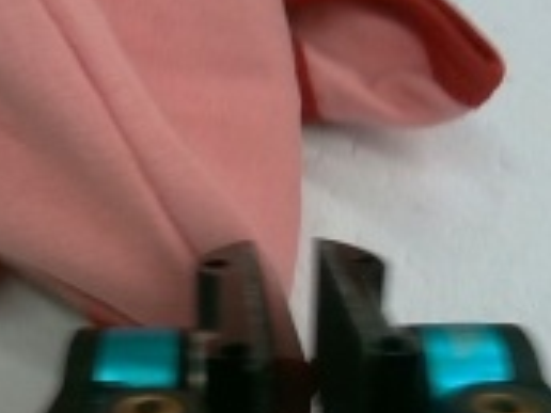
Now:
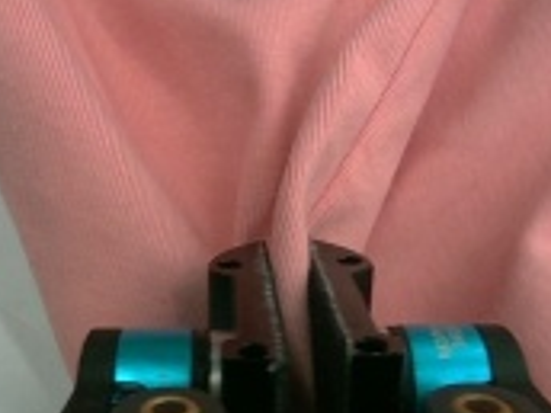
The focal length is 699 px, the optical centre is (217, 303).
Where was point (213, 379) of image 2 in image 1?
on the gripper
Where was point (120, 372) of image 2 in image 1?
on the gripper
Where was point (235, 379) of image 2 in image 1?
on the gripper
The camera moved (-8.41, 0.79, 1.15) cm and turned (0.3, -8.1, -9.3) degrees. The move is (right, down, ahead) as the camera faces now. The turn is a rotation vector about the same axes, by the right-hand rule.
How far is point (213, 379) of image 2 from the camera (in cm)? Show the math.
Same point in image 1: it moves with the camera, so can't triangulate
Estimated depth ≈ 8.1 cm
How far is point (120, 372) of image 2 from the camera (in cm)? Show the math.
Same point in image 1: it moves with the camera, so can't triangulate
Estimated depth ≈ 8.0 cm
